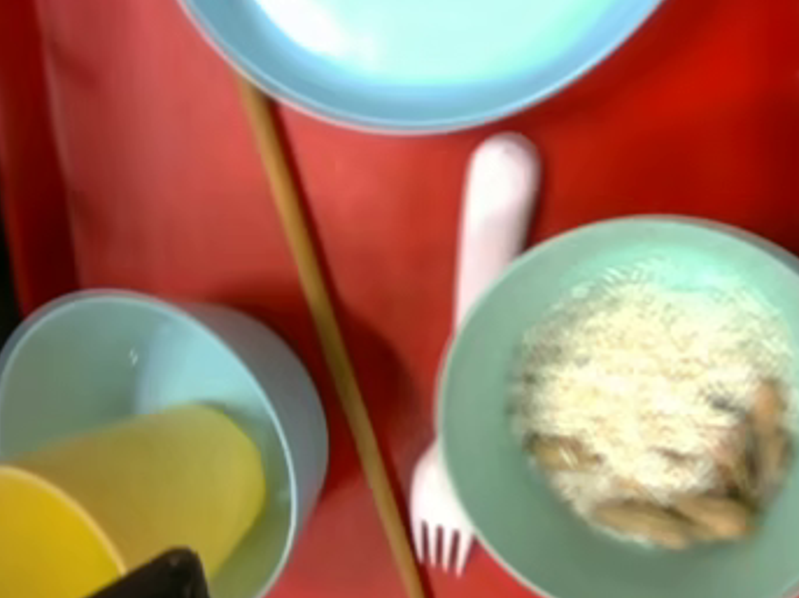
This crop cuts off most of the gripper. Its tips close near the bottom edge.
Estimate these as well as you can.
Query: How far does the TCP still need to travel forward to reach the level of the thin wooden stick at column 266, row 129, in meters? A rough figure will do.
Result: ~0.19 meters
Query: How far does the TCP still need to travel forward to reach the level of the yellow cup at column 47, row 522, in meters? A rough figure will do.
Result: ~0.11 meters
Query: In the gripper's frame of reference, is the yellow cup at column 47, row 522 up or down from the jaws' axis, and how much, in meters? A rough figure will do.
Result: Down: 0.08 meters
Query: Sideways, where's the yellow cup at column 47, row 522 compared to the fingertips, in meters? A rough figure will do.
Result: Left: 0.14 meters
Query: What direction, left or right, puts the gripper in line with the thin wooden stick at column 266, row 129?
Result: Left
